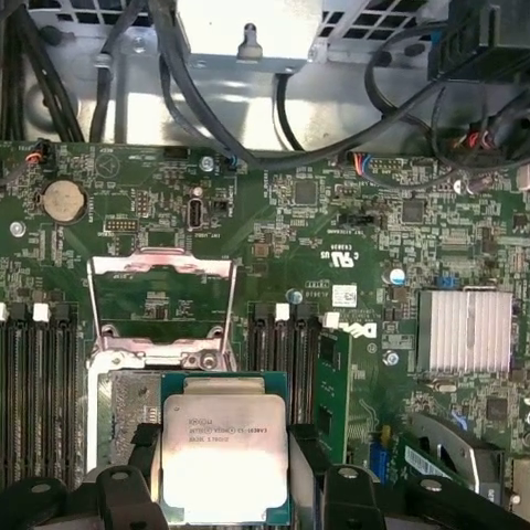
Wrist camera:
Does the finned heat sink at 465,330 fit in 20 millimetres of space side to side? No.
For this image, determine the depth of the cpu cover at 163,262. 221 millimetres.
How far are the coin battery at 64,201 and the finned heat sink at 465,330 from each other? 213 millimetres.
